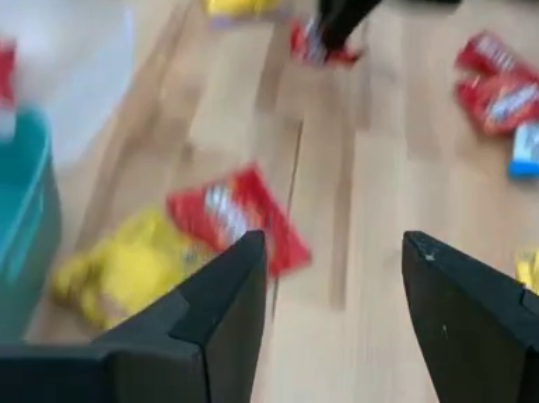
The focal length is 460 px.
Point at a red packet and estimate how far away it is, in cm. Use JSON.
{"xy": [230, 207], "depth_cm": 31.0}
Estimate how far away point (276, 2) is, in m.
0.459
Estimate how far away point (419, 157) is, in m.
0.372
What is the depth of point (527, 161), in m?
0.365
